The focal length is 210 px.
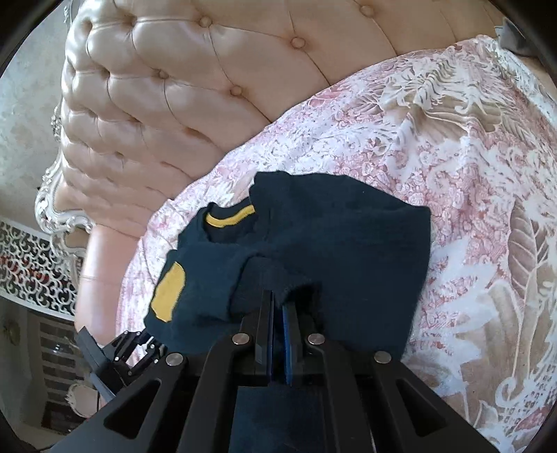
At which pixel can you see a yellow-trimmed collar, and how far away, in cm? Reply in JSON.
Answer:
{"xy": [230, 220], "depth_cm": 21.2}

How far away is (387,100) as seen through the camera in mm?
152

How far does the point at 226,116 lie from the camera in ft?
1.11

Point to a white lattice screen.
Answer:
(31, 268)

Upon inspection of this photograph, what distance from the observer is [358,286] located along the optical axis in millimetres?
96

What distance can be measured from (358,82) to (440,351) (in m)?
0.29

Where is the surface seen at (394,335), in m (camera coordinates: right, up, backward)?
(0.053, -0.043, -0.079)

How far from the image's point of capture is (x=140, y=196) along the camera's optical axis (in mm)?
538

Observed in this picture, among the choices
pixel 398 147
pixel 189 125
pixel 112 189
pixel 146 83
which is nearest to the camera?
pixel 398 147

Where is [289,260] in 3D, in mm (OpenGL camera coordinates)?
(7, -12, -121)

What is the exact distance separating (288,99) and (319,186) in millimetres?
270

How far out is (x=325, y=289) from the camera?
0.338 feet

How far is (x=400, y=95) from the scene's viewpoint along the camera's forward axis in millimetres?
143

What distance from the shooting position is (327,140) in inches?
7.18

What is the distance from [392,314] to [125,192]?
0.69 m

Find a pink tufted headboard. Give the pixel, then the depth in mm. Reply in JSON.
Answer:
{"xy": [195, 87], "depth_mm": 281}

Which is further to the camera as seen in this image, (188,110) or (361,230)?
(188,110)

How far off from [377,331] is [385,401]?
0.139ft

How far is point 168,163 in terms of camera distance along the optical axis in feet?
1.43

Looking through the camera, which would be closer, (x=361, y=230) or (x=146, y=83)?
(x=361, y=230)

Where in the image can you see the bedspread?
(469, 174)
